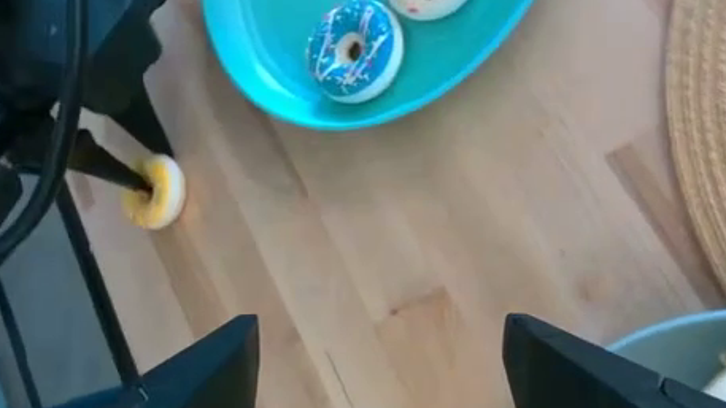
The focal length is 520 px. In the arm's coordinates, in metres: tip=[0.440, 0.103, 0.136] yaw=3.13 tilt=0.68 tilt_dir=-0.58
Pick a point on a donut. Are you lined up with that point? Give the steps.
Donut: at (355, 43)
Where the gripper would land if it went straight down: (548, 296)
Offset right in the picture ≈ -0.085 m
Offset up in the picture ≈ 0.119 m
Picture right, in the arm's axes = (cos(yaw), sin(yaw)) = (cos(3.13), sin(3.13)) = (-1.000, 0.012)
Picture up, in the arm's axes = (-sin(yaw), cos(yaw)) = (-0.012, -1.000)
Move = offset right × picture right + offset up × picture up = -0.085 × (-1.000, 0.012) + 0.119 × (-0.012, -1.000) = (0.084, -0.120) m
Target = tip + move = (0.440, 0.103) + (0.084, -0.120) = (0.524, -0.017) m
Distance to move = √(0.084² + (-0.120)²) = 0.146 m
Lined up (within 0.02 m)? 0.146 ≥ 0.02, so no
